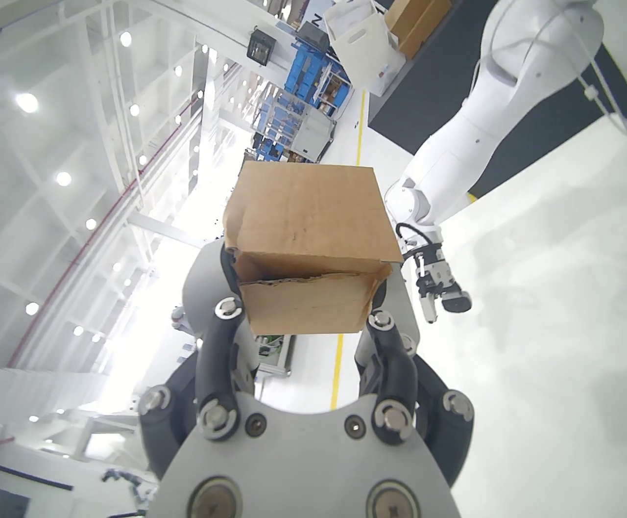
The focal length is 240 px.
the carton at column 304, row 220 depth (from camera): 11.0 centimeters
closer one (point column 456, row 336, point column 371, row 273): point column 371, row 273
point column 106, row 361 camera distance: 633.3 centimeters
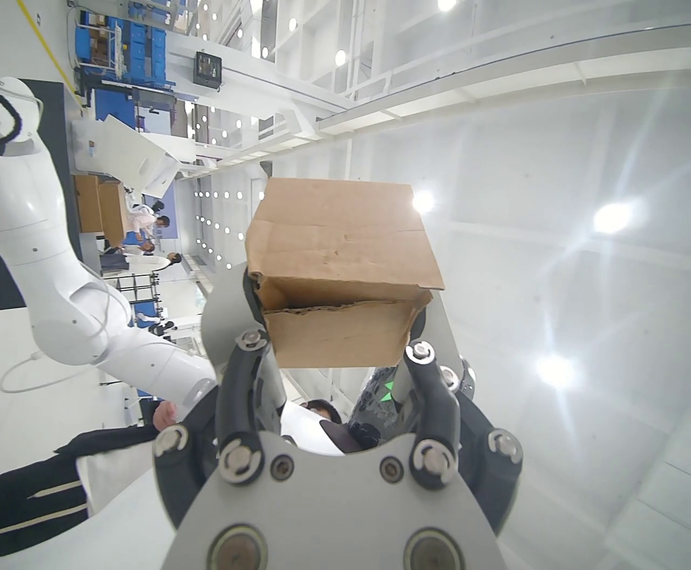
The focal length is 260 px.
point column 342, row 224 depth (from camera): 11.8 centimeters
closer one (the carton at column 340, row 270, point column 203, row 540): point column 203, row 540
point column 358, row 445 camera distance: 39.7 centimeters
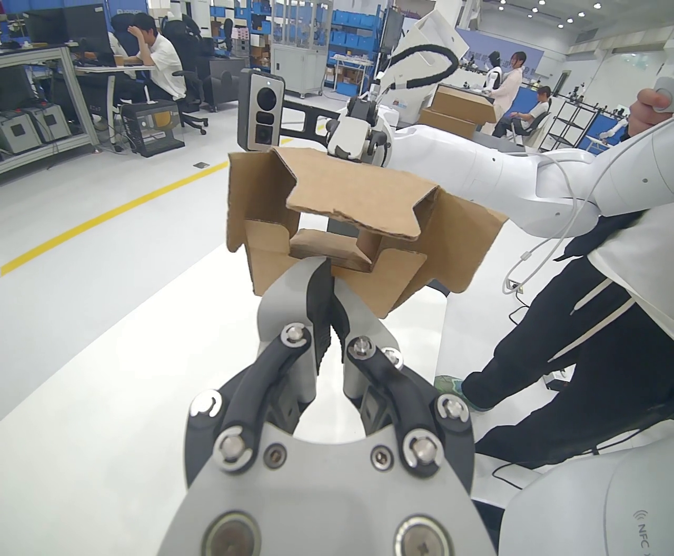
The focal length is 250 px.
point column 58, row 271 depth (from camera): 132.9 centimeters
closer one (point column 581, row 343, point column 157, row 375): point column 157, row 375
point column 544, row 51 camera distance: 487.4 centimeters
